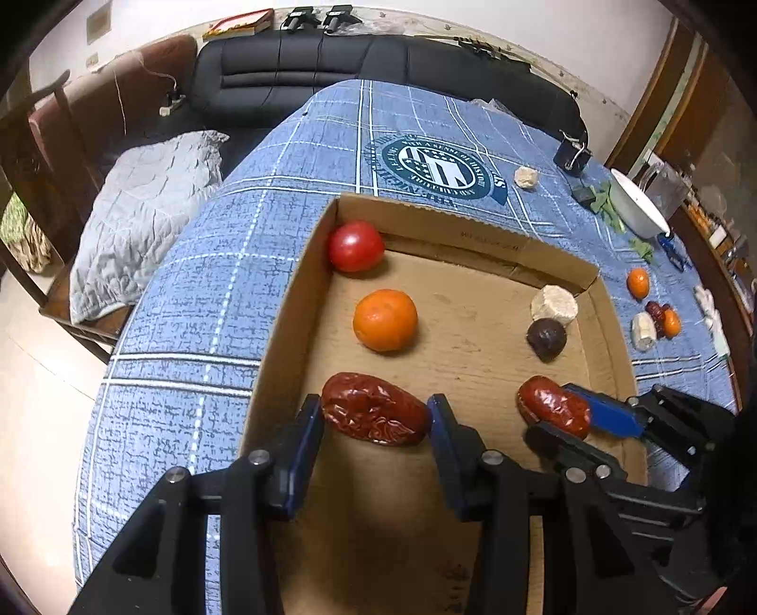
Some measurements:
After a horizontal mirror of the image, is the red tomato at <355, 246> found to the left or right of the dark round fruit at <546, 337>?
right
Would nudging the dark round fruit at <546, 337> leftward in the camera's view give it more room from the wrinkled red date?
no
Were the two exactly the same model, which would appear bigger in this gripper's view, the red tomato at <355, 246> or the wrinkled red date?
the wrinkled red date
